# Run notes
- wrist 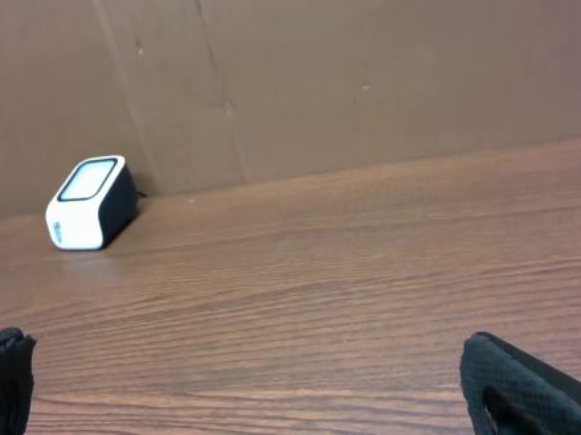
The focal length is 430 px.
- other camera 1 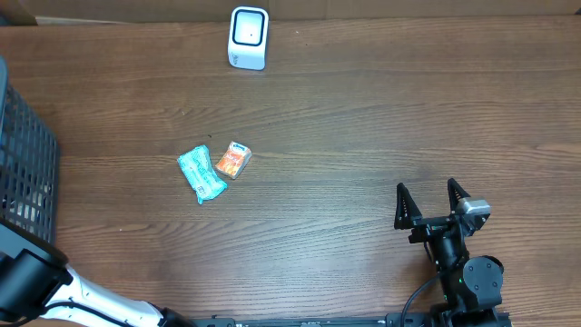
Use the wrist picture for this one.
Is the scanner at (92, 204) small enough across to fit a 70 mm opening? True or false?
false
